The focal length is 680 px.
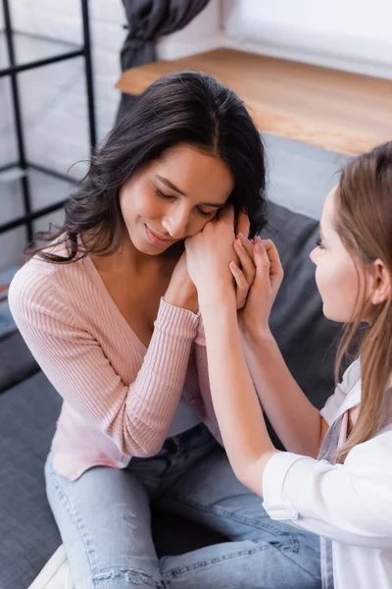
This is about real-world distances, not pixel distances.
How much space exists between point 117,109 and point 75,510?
147cm

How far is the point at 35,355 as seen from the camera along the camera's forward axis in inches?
45.7

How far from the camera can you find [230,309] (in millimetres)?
1042

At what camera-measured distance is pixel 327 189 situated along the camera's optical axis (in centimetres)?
191

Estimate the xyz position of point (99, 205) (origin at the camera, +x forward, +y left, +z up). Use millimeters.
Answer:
(1137, 161, 148)

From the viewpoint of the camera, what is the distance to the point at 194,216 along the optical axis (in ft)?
3.59

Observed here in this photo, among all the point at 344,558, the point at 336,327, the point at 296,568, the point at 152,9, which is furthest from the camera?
the point at 152,9

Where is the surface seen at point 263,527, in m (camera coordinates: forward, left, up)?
(1.26, -0.12, -0.43)

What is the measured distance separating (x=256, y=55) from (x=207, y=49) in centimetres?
17

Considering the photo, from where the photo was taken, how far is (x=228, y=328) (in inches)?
40.6

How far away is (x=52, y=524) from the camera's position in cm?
133

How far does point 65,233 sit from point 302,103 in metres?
0.84

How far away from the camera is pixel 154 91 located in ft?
3.42

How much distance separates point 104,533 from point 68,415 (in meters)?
0.24

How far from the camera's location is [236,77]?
191cm

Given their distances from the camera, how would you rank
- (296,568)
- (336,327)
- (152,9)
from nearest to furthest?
(296,568) → (336,327) → (152,9)

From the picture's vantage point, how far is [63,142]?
257 cm

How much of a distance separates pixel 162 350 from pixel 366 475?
1.31ft

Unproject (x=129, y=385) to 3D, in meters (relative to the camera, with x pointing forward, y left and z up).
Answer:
(1.20, 0.12, -0.16)

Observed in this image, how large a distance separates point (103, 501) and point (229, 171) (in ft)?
2.05

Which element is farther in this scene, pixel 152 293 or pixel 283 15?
pixel 283 15

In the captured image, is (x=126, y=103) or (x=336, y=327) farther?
(x=126, y=103)

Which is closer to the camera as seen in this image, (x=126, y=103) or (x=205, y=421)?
(x=205, y=421)
